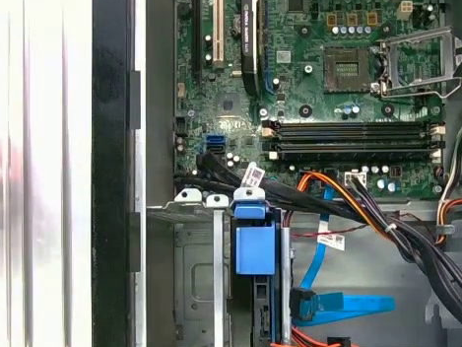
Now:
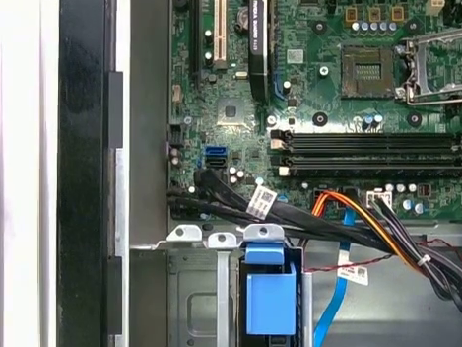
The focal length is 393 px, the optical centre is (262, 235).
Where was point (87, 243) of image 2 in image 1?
[114, 201]
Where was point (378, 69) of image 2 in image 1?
[356, 67]
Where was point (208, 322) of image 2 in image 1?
[209, 289]
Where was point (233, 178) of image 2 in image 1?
[230, 162]
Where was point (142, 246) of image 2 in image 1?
[155, 206]
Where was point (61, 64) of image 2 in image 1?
[94, 65]
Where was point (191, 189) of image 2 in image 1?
[194, 172]
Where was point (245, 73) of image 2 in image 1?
[240, 72]
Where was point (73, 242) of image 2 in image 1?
[103, 201]
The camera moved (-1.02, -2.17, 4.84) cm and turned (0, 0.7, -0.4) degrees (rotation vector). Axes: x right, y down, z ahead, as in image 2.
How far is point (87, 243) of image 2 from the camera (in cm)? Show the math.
Same point in image 1: (114, 201)
Lens distortion: small
Without the rotation = (114, 201) rotated by (0, -0.7, 0.4) degrees = (109, 200)
Parallax in y = 200 − 243 = -43 px
Pixels from centre = 200 − 235 = -35 px
Depth = (focal length × move down − pixels from centre × move ahead) ÷ parallax = (393 × (-2.17) − (-35) × 4.84) ÷ (-43) = (-852.81 − (-169.4)) ÷ (-43) = -683.41 ÷ (-43) = 15.9 cm
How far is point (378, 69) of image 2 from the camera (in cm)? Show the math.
Same point in image 1: (356, 67)
Lens distortion: small
Without the rotation = (356, 67) rotated by (0, -0.7, 0.4) degrees = (352, 68)
Parallax in x = 352 − 378 = -26 px
Pixels from centre = 352 − 262 = 90 px
Depth = (focal length × move right − pixels from centre × move ahead) ÷ parallax = (393 × (-1.02) − 90 × 4.84) ÷ (-26) = (-400.86 − 435.6) ÷ (-26) = -836.46 ÷ (-26) = 32.2 cm
